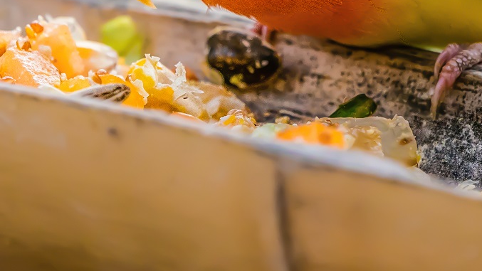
Tell me the distance from the viewpoint to the chopped fruit at x=313, y=134.
a: 14 inches b: 28 inches c: 7 inches
=> c
Tell me the distance from the viewpoint to the dark seed pod at x=242, y=59.
a: 9 inches b: 42 inches c: 19 inches d: 92 inches
=> a
Tell me the distance from the viewpoint to the spot at pixel x=13, y=242.
a: 30 inches b: 14 inches c: 64 inches d: 7 inches
=> d
Tell me the distance from the viewpoint to the spot at pixel x=59, y=188.
a: 12 inches b: 2 inches c: 4 inches d: 7 inches
=> d
